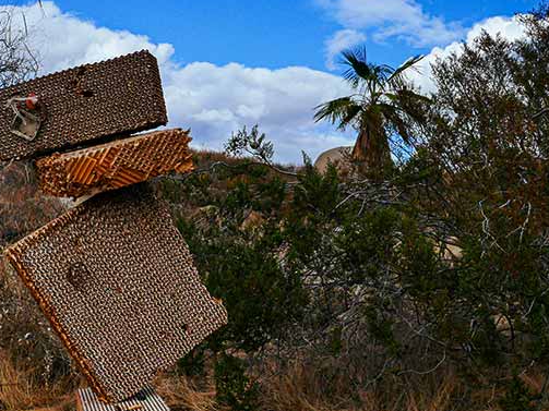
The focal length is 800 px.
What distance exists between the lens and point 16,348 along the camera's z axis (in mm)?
6104

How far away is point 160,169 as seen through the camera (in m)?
2.65

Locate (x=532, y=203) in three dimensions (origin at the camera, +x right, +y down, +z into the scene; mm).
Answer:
(1312, -10, 4203)

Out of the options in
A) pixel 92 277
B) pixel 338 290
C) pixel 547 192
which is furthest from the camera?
pixel 338 290

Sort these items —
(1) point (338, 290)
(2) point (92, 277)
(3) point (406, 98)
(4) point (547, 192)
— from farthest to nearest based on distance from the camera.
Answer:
(3) point (406, 98)
(1) point (338, 290)
(4) point (547, 192)
(2) point (92, 277)

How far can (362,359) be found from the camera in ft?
17.9

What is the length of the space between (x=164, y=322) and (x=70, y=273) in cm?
40

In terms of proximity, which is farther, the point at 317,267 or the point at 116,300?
the point at 317,267

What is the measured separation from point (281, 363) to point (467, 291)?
1.44 meters

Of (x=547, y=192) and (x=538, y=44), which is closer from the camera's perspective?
(x=547, y=192)

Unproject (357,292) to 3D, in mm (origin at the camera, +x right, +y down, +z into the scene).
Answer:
(596, 632, 5835)

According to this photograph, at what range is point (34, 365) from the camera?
19.8ft

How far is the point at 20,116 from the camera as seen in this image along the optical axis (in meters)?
2.64

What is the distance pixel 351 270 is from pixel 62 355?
2.46 m

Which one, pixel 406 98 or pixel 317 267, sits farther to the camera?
pixel 406 98

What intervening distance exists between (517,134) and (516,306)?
1036 millimetres

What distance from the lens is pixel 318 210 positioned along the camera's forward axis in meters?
5.05

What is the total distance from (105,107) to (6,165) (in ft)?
20.8

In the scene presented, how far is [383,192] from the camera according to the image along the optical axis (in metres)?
5.84

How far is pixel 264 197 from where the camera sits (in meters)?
5.23

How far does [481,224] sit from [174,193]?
2.10 metres

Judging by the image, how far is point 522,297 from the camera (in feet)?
15.0

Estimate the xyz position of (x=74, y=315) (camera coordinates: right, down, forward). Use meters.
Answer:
(-0.65, 0.36, 2.55)
